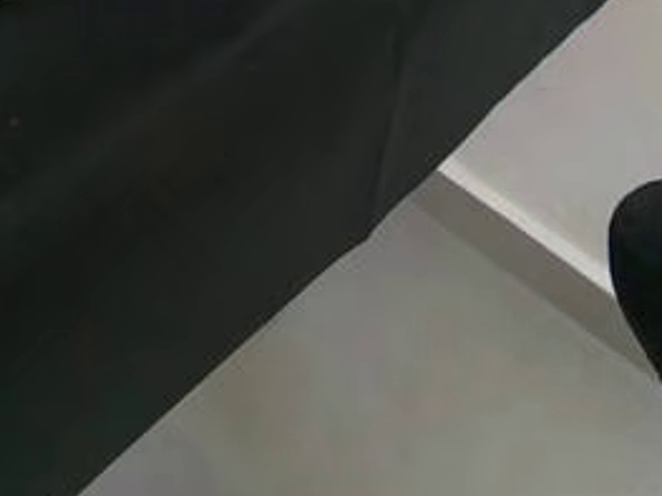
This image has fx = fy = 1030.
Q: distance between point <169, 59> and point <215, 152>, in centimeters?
2.7 centimetres
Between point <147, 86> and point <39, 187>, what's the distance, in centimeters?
3.5 centimetres
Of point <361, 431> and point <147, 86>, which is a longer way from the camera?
point <361, 431>
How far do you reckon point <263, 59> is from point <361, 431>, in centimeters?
71.0 centimetres
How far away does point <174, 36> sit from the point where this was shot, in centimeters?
23.2 centimetres
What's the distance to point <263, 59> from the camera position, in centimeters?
24.2 centimetres
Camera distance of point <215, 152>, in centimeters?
24.5 centimetres
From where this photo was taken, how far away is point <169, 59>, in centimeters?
23.0 centimetres
